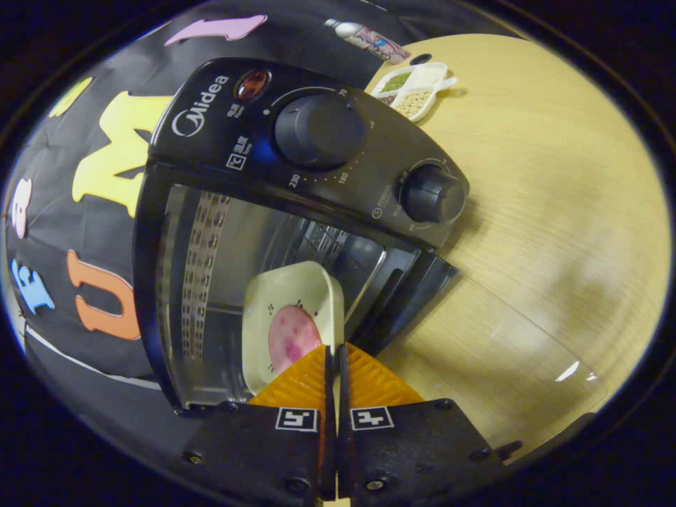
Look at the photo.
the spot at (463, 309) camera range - 14.9 centimetres
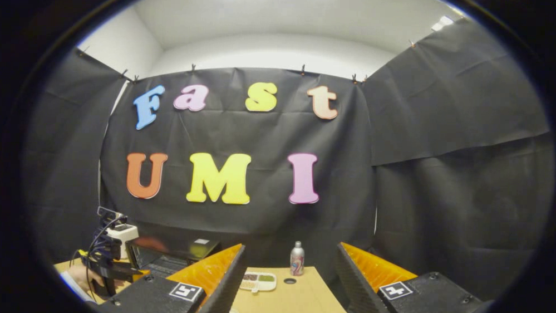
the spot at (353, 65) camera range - 125.1 centimetres
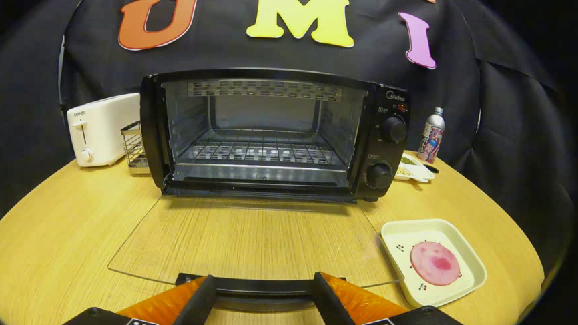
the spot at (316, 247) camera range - 21.8 centimetres
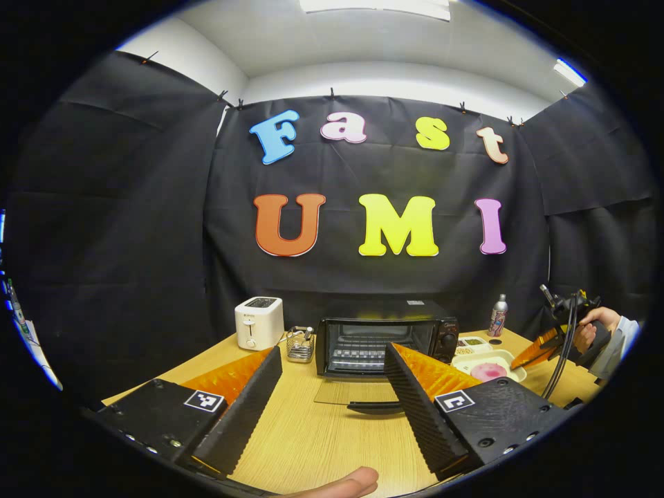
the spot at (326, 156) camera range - 95.4 centimetres
